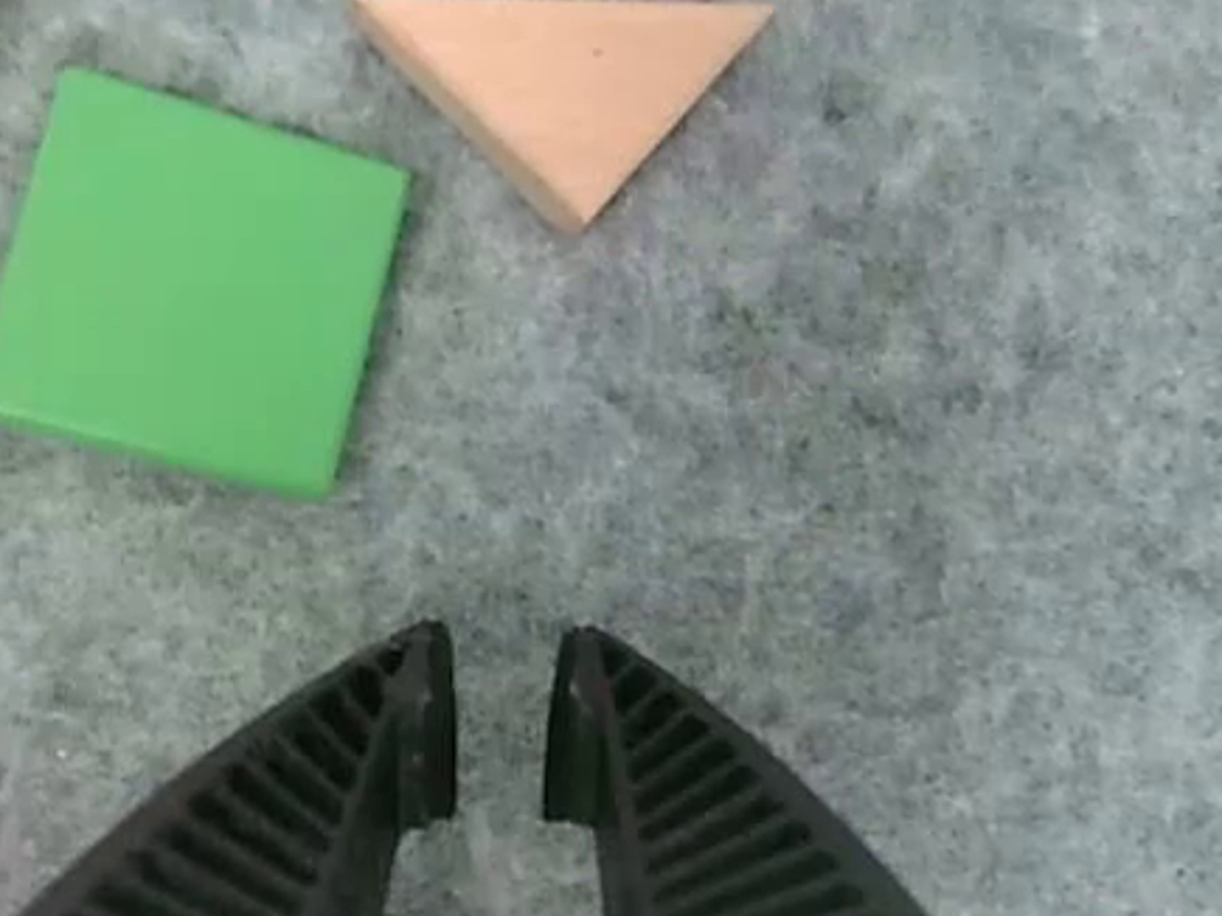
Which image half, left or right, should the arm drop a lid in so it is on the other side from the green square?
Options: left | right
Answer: right
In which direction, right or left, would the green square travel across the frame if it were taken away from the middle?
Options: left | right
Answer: left
